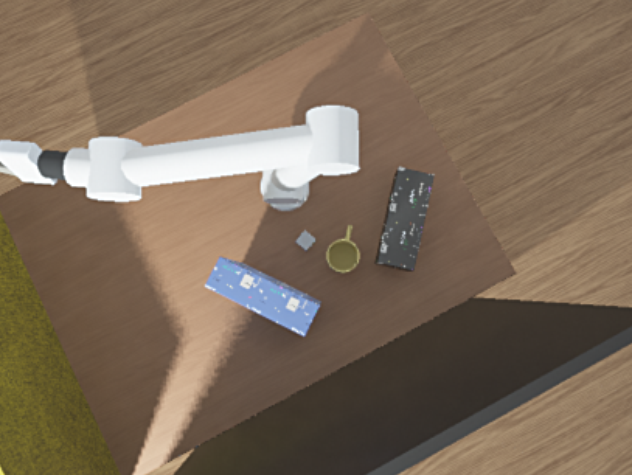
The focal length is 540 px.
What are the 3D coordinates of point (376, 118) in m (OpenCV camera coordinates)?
(0.142, -0.277, 1.251)

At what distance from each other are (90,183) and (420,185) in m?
0.65

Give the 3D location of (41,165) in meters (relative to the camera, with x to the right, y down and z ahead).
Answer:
(-0.444, -0.117, 0.888)

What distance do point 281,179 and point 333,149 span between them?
0.865 feet

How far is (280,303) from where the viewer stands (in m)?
0.96

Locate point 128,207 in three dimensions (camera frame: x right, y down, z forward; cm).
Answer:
(-42.7, -7.0, 124.6)

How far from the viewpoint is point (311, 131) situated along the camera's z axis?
823mm

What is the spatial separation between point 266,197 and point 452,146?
115.5 centimetres

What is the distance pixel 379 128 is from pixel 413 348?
585 millimetres

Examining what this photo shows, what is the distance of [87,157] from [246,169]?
10.09 inches

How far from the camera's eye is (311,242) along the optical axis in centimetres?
119.6

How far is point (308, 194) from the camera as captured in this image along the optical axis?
123.2 cm

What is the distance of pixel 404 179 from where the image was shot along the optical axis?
3.800ft

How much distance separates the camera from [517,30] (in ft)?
6.86

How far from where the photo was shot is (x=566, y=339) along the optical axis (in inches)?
33.29

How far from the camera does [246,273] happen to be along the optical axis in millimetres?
963

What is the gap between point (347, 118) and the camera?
0.81 m
